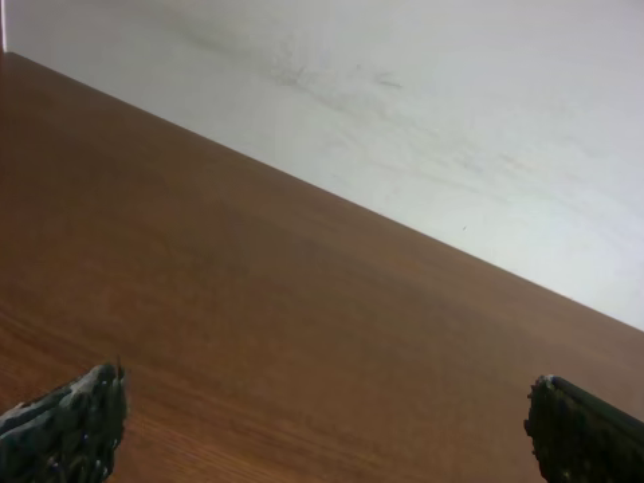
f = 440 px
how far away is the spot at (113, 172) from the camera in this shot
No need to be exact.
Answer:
Close to 19 inches.
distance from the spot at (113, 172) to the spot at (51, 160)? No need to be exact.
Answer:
2 inches
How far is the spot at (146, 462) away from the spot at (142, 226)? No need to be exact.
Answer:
Straight line: 9 inches.
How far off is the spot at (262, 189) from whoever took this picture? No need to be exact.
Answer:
I'd say 22 inches.
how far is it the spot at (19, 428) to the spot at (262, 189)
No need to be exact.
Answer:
Straight line: 20 inches.
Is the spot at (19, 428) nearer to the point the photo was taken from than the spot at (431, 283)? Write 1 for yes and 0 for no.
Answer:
1
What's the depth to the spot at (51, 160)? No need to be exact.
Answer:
I'd say 18 inches.
